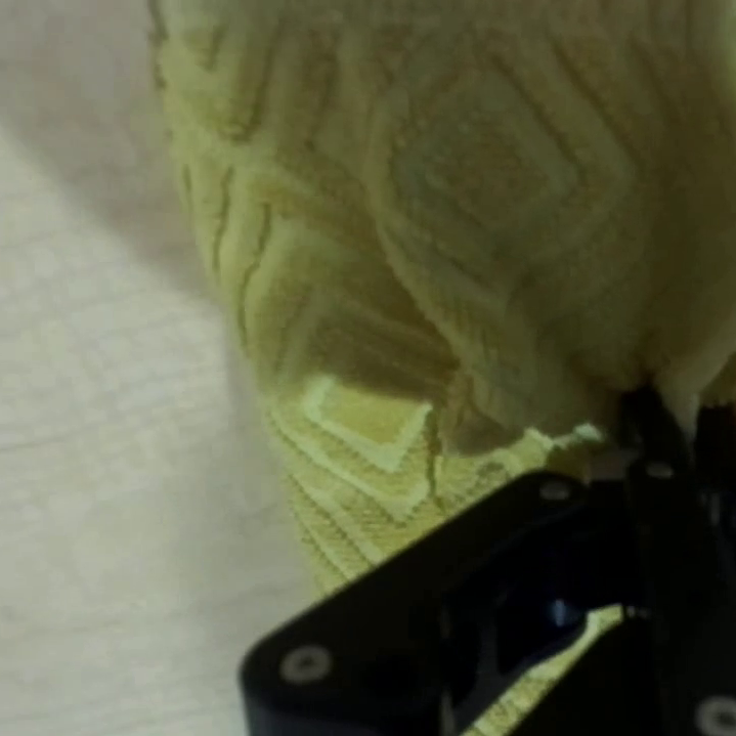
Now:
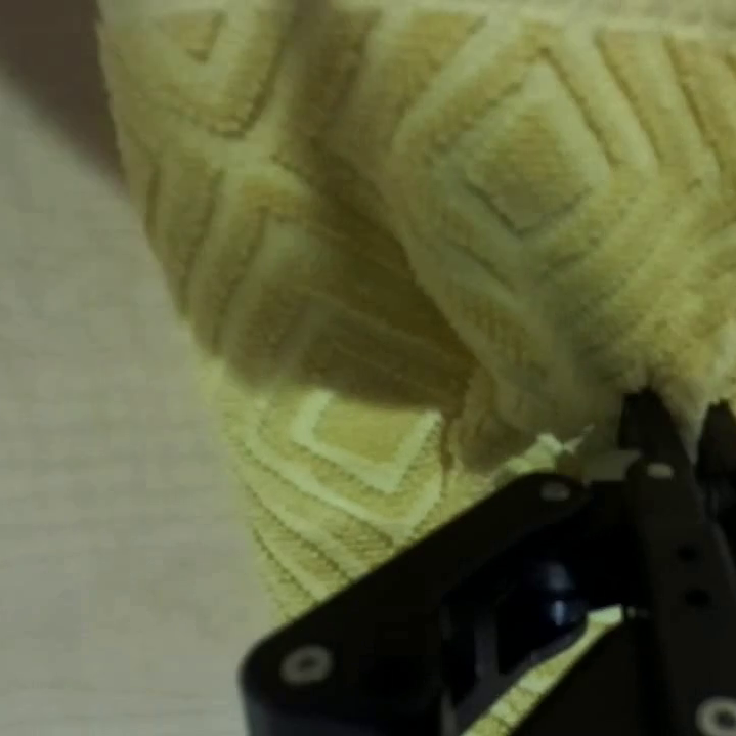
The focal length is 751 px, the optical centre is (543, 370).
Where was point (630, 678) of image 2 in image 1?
on the gripper
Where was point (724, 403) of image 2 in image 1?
moved
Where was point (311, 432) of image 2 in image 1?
moved
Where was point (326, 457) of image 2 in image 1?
moved
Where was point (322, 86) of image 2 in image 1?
moved
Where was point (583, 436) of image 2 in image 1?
moved
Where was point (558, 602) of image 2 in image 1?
on the gripper
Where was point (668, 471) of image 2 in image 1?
on the gripper
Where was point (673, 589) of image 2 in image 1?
on the gripper
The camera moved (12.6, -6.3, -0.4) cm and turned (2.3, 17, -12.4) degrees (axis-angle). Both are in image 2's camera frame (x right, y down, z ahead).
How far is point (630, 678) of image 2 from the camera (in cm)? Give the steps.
In image 1: it moves with the camera, so can't triangulate
Depth by eye ≈ 8.4 cm
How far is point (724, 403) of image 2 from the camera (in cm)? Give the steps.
In image 1: it moved, so can't triangulate
Depth by eye ≈ 15.4 cm
